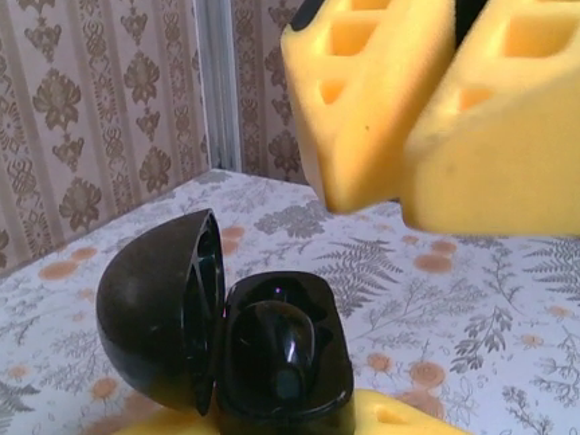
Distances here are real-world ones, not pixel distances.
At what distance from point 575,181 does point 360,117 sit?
34 millimetres

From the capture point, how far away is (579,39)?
7.5 centimetres

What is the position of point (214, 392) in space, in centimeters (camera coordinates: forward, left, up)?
(7.4, 1.1, -2.5)

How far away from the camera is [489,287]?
1.718 ft

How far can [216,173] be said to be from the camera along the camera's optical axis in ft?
2.742

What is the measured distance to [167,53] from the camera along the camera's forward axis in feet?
2.515

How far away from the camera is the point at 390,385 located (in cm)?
40.3

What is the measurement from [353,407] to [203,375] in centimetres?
2.2

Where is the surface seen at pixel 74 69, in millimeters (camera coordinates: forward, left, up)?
(637, 265, 182)

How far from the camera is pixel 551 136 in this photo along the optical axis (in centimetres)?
7.5

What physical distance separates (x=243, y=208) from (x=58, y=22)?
0.317 m

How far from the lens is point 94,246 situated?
0.620 metres

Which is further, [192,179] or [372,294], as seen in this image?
[192,179]

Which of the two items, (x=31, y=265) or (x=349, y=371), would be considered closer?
(x=349, y=371)

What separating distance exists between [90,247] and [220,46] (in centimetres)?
38.7

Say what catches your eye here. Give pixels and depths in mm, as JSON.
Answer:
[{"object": "black lidded box", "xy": [281, 376], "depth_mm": 68}]

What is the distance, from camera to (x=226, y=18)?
0.806 meters

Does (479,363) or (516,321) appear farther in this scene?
(516,321)
